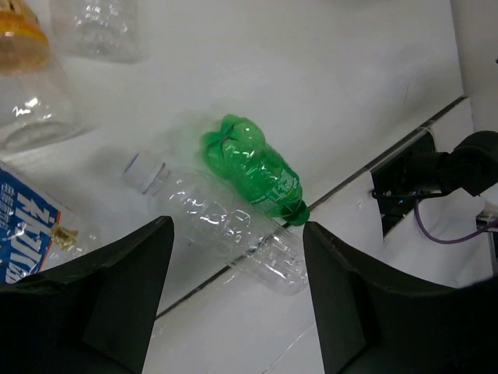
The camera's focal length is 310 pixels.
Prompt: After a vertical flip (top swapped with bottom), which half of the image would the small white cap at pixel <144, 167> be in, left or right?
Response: Left

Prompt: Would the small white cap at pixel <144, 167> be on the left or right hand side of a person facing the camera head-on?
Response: Right

